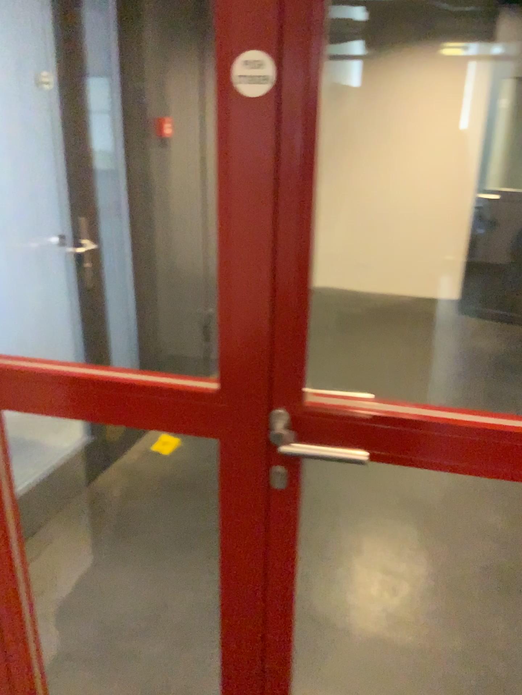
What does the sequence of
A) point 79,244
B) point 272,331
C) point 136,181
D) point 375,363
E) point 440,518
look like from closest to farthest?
point 272,331 < point 79,244 < point 440,518 < point 136,181 < point 375,363

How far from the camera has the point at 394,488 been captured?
2.62 meters

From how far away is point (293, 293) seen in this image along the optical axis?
923mm

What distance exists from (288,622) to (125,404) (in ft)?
1.80

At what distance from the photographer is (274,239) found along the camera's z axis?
0.90 m

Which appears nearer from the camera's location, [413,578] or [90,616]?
[90,616]

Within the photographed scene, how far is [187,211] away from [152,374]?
191 cm

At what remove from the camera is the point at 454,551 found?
226cm

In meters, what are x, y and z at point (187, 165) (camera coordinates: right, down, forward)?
(-0.35, -0.84, 2.81)

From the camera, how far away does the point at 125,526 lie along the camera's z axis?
2.34 meters

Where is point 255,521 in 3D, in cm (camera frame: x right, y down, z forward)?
(-1, 34, 109)

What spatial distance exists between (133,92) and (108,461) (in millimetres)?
1703

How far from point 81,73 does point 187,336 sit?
1.32 meters

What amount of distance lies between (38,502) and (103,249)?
1135mm

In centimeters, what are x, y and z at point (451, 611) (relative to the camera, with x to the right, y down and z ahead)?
(65, 92, 198)

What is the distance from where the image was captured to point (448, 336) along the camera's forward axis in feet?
14.4

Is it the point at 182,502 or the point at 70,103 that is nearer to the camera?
the point at 70,103

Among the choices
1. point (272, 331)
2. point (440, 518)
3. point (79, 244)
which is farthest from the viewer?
point (440, 518)

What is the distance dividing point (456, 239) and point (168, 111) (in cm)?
157

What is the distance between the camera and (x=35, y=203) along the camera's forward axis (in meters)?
1.68

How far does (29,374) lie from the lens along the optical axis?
1090 mm

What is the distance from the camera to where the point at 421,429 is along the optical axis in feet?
3.18

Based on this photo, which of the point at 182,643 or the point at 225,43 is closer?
the point at 225,43
